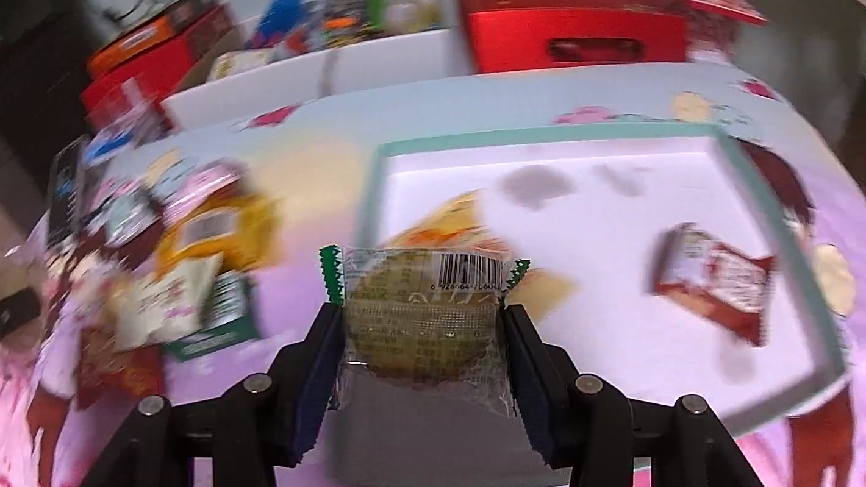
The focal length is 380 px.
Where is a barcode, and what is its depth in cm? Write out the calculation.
Pixel: (460, 271)
Endpoints: (438, 271), (502, 271)
Apparent span = 502 − 438 = 64 px
Physical span ≈ 2.1 cm
Distance = focal length × physical span ÷ apparent span = 380 × 2.1 ÷ 64 = 12.5 cm
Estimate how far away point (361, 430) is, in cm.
17.0
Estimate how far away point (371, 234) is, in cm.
24.1
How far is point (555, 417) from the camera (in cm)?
6.7
